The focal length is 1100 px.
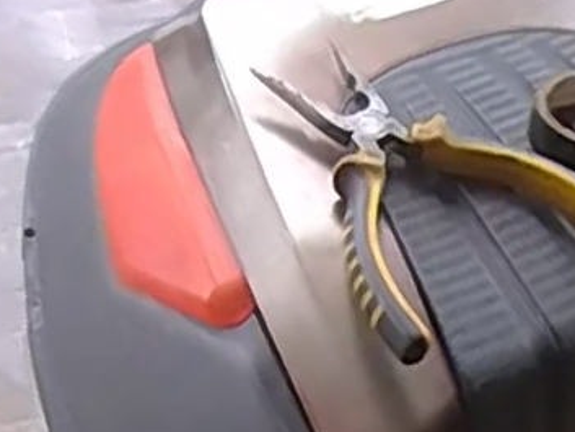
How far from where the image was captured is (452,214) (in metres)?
0.427

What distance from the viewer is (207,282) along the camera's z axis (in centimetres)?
42.1

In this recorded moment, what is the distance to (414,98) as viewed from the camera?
47.9cm

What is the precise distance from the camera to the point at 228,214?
17.16 inches

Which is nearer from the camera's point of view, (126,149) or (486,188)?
(486,188)

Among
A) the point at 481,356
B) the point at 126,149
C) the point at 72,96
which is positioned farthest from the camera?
the point at 72,96

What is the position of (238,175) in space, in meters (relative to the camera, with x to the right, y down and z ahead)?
(-0.020, -0.016, 0.445)

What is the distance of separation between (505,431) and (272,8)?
24.1 centimetres

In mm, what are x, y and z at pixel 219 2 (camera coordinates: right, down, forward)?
(-33, -102, 529)

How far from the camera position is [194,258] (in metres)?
0.427

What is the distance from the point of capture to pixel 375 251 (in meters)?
0.380

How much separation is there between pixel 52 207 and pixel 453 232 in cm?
20.9

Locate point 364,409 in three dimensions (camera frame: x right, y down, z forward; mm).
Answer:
(26, 67, 380)

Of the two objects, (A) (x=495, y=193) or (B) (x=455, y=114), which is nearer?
(A) (x=495, y=193)

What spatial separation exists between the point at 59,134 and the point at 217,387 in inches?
7.72

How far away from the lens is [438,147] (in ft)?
1.387

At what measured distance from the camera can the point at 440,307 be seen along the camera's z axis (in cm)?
39.5

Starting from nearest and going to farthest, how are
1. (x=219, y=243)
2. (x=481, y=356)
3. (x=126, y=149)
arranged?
(x=481, y=356) < (x=219, y=243) < (x=126, y=149)

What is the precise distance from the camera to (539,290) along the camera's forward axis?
0.406 meters

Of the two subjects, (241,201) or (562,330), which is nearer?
(562,330)

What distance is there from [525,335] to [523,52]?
154 millimetres

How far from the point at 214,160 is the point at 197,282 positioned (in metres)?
0.061
